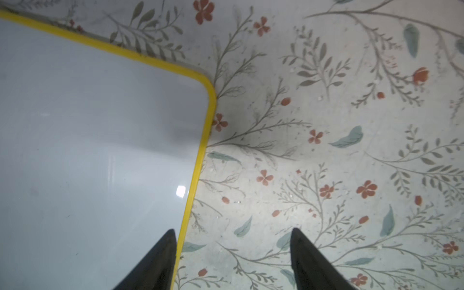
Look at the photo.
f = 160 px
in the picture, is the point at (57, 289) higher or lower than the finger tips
Lower
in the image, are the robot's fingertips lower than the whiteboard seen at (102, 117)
Yes
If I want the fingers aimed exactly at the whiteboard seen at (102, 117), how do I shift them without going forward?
Left: 4.5 inches, then up: 1.7 inches
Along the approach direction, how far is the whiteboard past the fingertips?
3.0 inches
